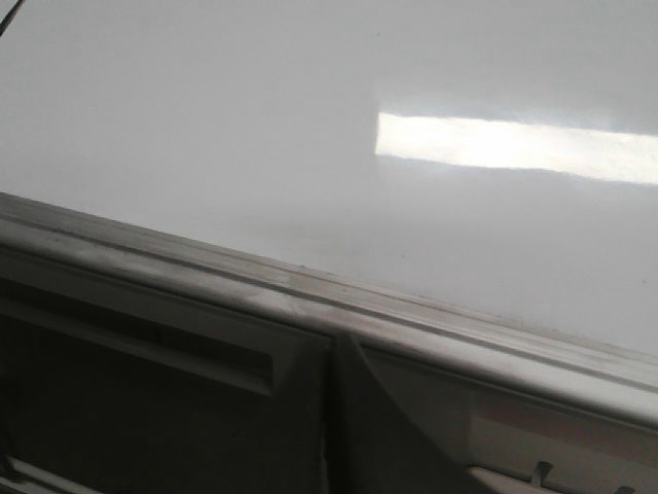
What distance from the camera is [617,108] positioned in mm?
195

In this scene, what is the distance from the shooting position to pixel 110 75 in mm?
226

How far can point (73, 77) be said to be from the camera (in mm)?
228

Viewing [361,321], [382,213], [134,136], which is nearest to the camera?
[361,321]

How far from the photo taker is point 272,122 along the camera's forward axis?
0.211m

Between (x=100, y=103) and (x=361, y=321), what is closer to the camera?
(x=361, y=321)

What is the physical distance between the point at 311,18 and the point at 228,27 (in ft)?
0.121

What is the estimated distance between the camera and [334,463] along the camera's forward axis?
95 mm

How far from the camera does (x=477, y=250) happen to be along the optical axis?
18.8 cm

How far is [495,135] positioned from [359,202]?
0.059 meters

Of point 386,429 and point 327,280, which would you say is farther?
point 327,280

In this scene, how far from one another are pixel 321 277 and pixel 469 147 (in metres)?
0.078

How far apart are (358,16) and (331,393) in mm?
175

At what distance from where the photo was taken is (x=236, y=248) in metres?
0.198

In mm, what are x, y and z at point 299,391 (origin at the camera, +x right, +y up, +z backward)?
(-6, -27, -88)

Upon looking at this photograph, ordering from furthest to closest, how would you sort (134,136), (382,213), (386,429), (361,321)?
(134,136)
(382,213)
(361,321)
(386,429)

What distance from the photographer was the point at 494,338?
6.35 inches

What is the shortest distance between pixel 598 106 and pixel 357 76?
0.095 metres

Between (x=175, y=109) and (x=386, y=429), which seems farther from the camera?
(x=175, y=109)

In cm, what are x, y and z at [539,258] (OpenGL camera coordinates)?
(7.5, -0.8, -18.4)

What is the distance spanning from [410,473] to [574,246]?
0.472 feet

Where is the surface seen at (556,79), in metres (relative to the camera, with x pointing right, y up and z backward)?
(0.088, 0.062, -0.201)

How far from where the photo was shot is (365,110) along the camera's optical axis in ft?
0.679
